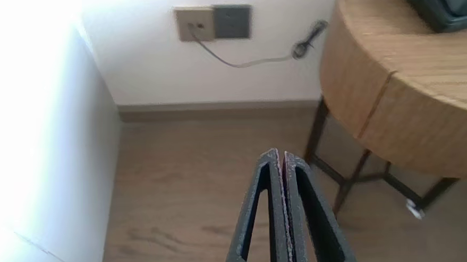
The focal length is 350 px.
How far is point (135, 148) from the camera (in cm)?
107.5
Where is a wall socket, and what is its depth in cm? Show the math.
Pixel: (196, 16)
Endpoints: (177, 24), (213, 23)
Size in pixels = √((213 - 177)² + (24 - 23)²) = 36 px
Actual size ≈ 8.7 cm
Depth = focal length × actual size / size in pixels = 350 × 8.7 / 36 = 84.6 cm
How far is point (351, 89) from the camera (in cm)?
53.2
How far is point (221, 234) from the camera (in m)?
0.93
